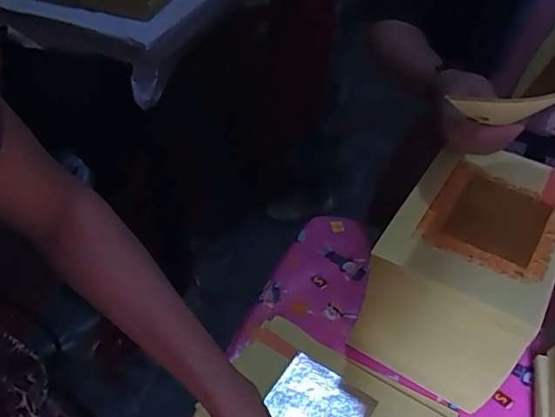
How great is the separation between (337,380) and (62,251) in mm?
358

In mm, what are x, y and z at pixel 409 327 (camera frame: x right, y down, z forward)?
(139, 127, 560)

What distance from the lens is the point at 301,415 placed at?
0.584 metres

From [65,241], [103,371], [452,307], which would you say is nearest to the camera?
[65,241]

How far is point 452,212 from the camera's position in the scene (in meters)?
0.559

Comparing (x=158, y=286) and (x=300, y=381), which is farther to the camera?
(x=300, y=381)

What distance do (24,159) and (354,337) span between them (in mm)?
426

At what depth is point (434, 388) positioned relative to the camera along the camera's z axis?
59.5 centimetres

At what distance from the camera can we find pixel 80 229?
1.286 feet

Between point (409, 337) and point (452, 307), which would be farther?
point (409, 337)

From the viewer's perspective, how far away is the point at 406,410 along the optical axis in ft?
1.932

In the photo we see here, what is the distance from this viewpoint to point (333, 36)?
1492 millimetres

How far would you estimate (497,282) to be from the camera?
0.504 metres

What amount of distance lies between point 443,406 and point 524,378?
0.364ft

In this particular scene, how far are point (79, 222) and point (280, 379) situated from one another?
1.076 ft

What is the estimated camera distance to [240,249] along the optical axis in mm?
1991

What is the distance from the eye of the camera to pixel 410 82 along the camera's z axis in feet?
2.304

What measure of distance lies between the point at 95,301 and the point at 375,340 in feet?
1.097

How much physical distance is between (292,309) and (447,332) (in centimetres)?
21.5

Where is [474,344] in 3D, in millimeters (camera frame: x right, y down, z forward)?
(191, 132, 516)

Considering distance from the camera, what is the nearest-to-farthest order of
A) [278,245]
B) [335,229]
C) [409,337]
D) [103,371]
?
[409,337]
[335,229]
[103,371]
[278,245]

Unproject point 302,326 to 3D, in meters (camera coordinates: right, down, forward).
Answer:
(0.032, 0.151, 0.669)

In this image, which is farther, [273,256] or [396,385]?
[273,256]
